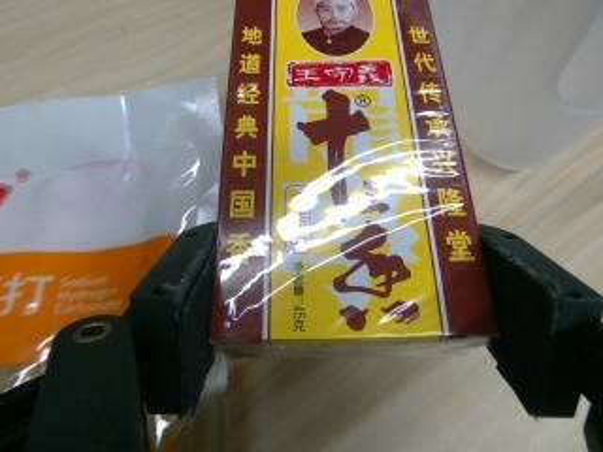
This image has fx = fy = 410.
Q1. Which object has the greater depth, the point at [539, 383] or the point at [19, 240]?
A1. point at [19, 240]

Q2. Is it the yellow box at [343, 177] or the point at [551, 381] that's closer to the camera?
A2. point at [551, 381]

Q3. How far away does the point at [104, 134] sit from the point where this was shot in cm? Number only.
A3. 15.9

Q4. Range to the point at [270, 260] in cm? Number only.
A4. 8.2

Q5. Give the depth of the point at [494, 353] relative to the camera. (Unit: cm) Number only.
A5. 8.3

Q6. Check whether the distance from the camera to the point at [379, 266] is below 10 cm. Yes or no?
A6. Yes

